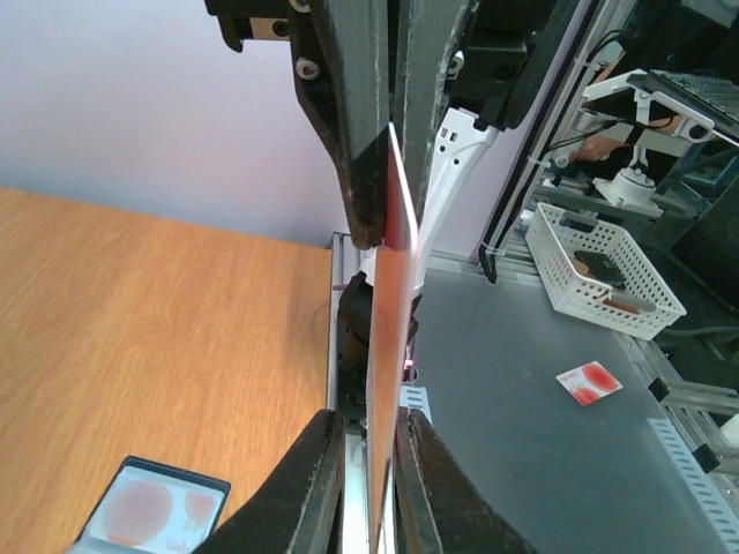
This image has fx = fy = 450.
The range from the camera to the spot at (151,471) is 42.3 centimeters.
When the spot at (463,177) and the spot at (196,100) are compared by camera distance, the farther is the spot at (196,100).
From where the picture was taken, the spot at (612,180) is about 130.6 centimeters away.
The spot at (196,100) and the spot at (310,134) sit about 17.2 centimeters from each other.
